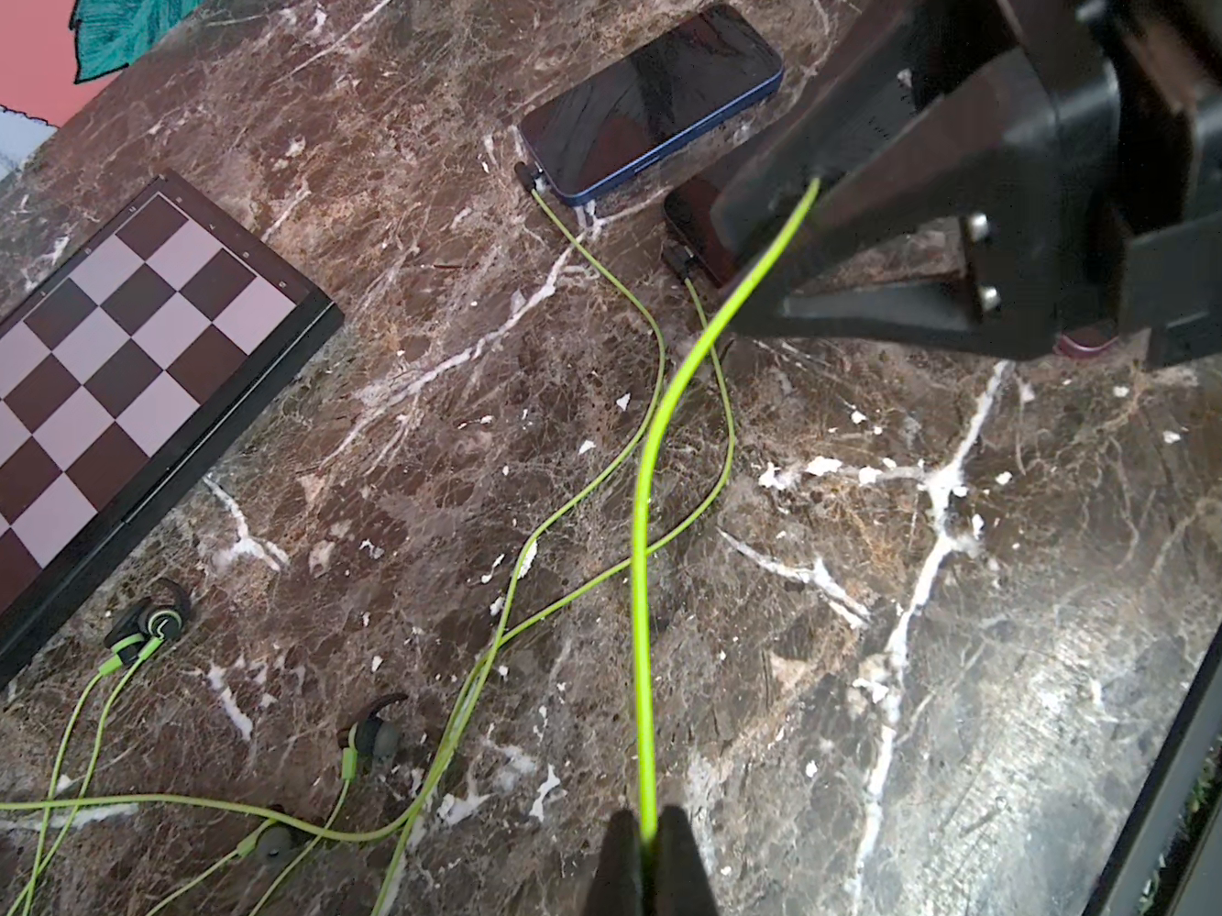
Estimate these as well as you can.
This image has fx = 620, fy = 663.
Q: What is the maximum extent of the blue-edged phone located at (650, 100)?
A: Approximately 14.9 cm.
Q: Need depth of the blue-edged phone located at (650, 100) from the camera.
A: 35.7 cm or so.
